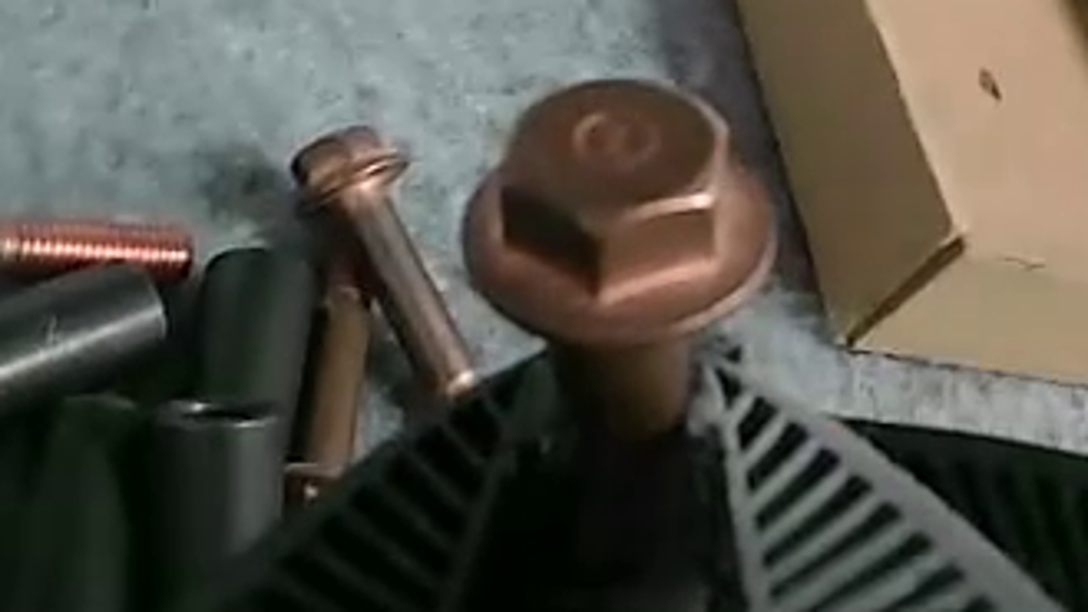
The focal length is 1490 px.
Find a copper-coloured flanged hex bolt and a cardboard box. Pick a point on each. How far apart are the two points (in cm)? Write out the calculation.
Copper-coloured flanged hex bolt: at (616, 226), depth: about 9.3 cm
Cardboard box: at (1066, 170), depth: about 38.5 cm
Difference across the image: about 11.3 cm
Depth difference = 38.5 - 9.3 = 29.2 cm
Distance = sqrt(difference across the image^2 + depth difference^2) = sqrt(11.3^2 + 29.2^2) = 31.3 cm
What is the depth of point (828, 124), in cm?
31.4
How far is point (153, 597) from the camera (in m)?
0.192
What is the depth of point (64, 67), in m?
0.250
